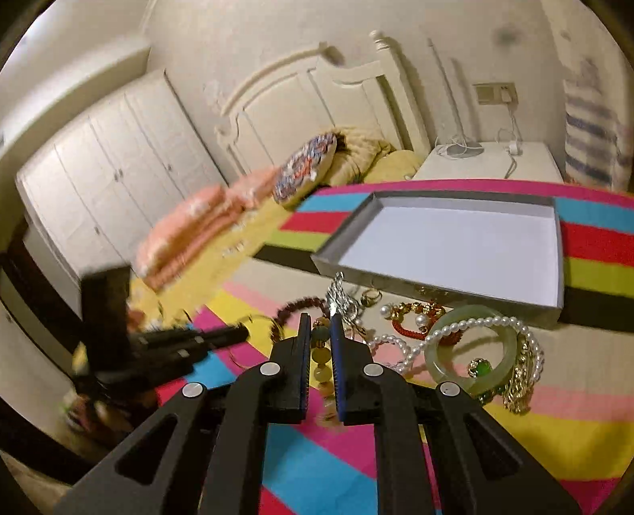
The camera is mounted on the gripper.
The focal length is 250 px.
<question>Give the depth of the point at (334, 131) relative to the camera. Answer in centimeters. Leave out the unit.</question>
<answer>107.4</answer>
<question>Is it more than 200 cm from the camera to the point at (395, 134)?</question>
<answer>no</answer>
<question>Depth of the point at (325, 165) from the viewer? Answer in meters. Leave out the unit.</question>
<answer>0.898</answer>
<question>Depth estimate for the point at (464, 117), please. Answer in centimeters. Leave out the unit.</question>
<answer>74.9</answer>
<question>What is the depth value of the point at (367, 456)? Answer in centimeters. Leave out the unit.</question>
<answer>13.9</answer>
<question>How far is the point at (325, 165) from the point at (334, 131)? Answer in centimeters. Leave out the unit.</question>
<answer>31.3</answer>
